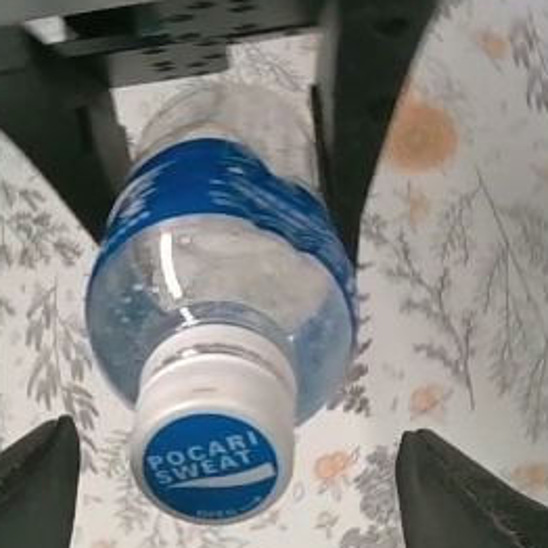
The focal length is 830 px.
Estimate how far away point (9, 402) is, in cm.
43.4
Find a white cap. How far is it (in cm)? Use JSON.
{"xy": [216, 406], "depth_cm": 14.3}
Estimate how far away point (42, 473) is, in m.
0.122
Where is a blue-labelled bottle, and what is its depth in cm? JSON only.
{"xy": [222, 306], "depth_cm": 16.8}
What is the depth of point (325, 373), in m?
0.184
